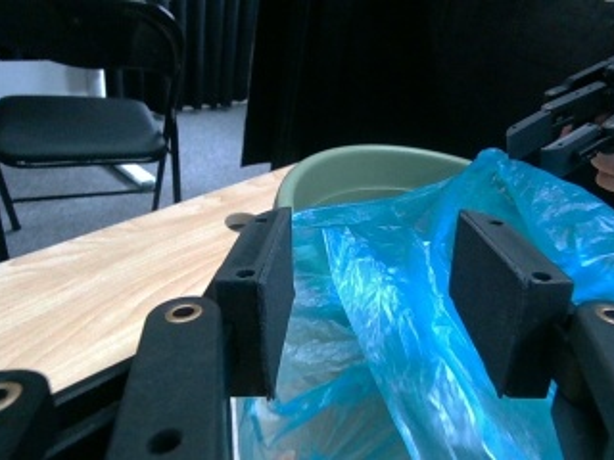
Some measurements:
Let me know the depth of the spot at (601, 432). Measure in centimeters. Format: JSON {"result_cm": 6.1}
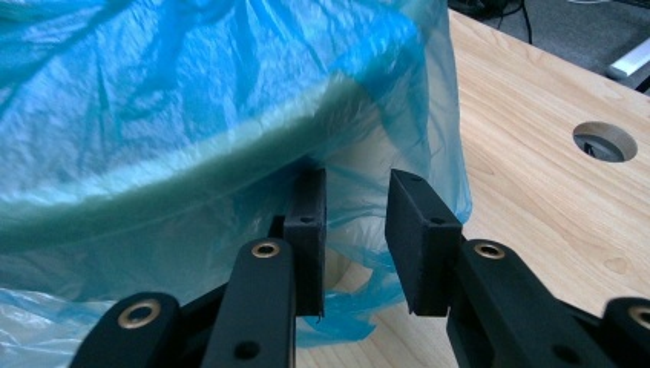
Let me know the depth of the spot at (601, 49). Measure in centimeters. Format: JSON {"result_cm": 130.9}
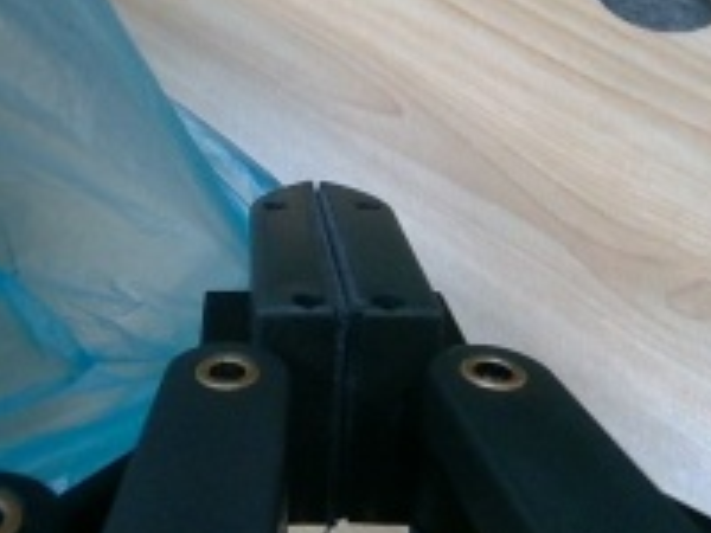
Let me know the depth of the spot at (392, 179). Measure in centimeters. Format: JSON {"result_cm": 25.5}
